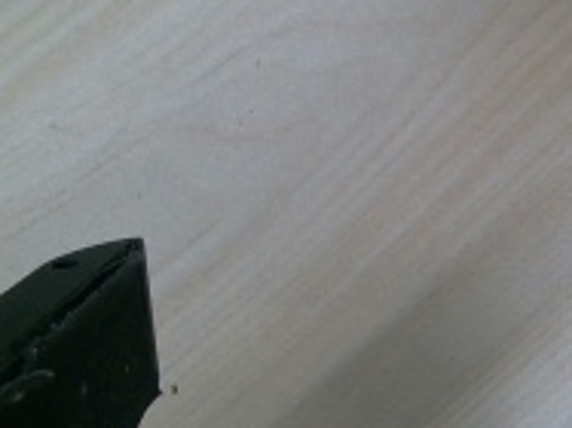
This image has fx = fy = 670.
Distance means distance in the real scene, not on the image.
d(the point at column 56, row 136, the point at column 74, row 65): 18 mm.
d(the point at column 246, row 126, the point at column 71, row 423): 102 mm.
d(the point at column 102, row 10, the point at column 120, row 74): 17 mm.
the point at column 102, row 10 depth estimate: 177 mm.
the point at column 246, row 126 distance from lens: 168 mm.
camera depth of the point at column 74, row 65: 176 mm.
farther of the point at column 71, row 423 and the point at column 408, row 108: The point at column 408, row 108.
